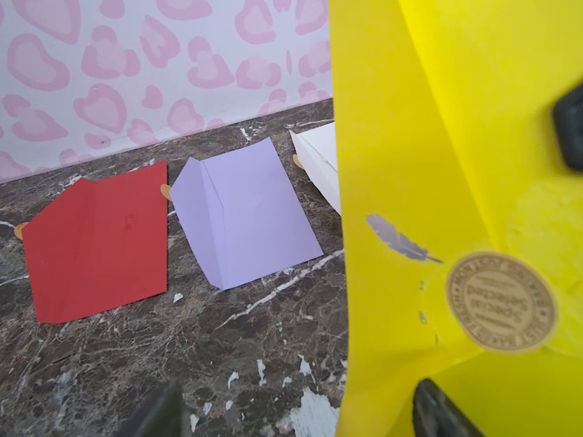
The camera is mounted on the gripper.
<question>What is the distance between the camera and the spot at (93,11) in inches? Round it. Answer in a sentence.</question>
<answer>The camera is 16 inches from the spot at (93,11).</answer>
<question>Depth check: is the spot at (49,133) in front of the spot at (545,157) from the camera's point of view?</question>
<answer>Nope</answer>
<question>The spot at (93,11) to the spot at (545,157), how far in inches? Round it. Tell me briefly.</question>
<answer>Around 21 inches, point to point.</answer>
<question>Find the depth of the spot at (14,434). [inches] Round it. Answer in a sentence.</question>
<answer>It's 10 inches away.</answer>
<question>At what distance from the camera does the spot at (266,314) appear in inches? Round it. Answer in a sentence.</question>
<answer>Its depth is about 12 inches.</answer>
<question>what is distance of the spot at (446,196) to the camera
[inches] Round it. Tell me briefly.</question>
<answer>Close to 3 inches.</answer>
